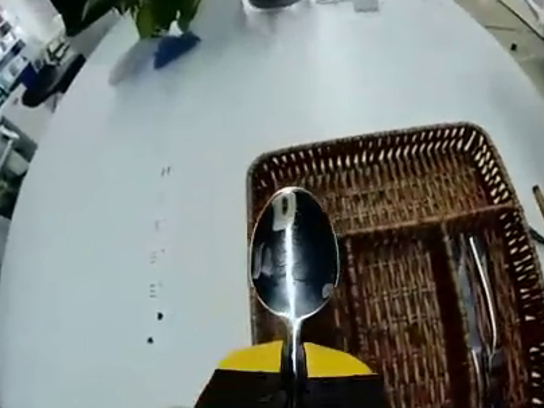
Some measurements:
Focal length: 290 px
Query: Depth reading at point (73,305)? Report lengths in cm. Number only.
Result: 33.4
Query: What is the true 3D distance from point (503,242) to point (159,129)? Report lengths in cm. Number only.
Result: 49.9
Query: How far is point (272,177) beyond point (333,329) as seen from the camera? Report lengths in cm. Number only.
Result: 6.8
